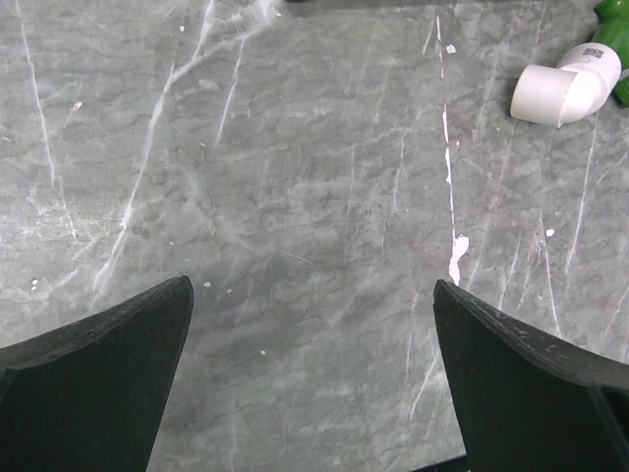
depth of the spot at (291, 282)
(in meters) 0.223 m.
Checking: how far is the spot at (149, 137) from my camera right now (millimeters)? 202 mm.
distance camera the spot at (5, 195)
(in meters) 0.180 m.
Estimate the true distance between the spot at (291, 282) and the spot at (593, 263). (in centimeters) 23.4 cm.
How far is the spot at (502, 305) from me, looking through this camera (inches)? 10.7 in.
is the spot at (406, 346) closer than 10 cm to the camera No.
